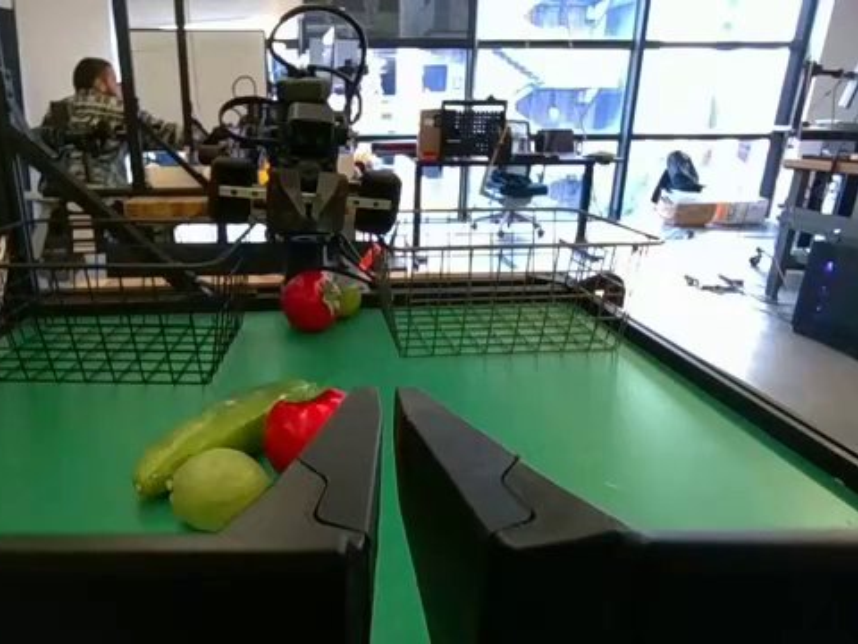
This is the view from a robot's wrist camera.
- offset from gripper axis to the red tomato at (x=295, y=421) (mm): left by 43 / down by 136
- the green fruit at (x=220, y=482) lateral offset (mm): left by 87
- EE-frame vertical error the green fruit at (x=220, y=482) (mm): down by 160
